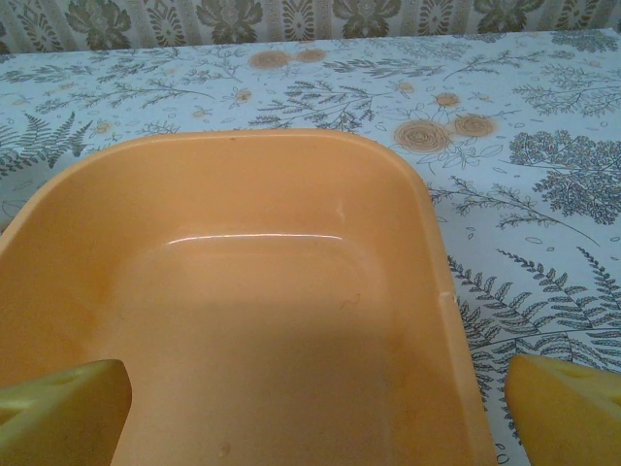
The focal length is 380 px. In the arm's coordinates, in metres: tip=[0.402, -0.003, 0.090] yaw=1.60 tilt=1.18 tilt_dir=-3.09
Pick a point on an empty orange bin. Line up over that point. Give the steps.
Empty orange bin: pixel (426, 233)
Going straight down, the gripper lands at: (327, 448)
Error right in the image ≈ 0.039 m
Error up in the image ≈ 0.052 m
Image right, in the arm's axes = (cos(yaw), sin(yaw)) = (cos(1.60), sin(1.60)) = (-0.029, 1.000)
Image up, in the arm's axes = (-sin(yaw), cos(yaw)) = (-1.000, -0.029)
Move = error right · image right + error up · image up = 0.039 · (-0.029, 1.000) + 0.052 · (-1.000, -0.029) = (-0.053, 0.037) m
Goal = tip + move = (0.402, -0.003) + (-0.053, 0.037) = (0.349, 0.034) m
Length of the move = √((-0.053)² + 0.037²) = 0.065 m
Lined up already (within 0.02 m)? 0.065 ≥ 0.02, so no
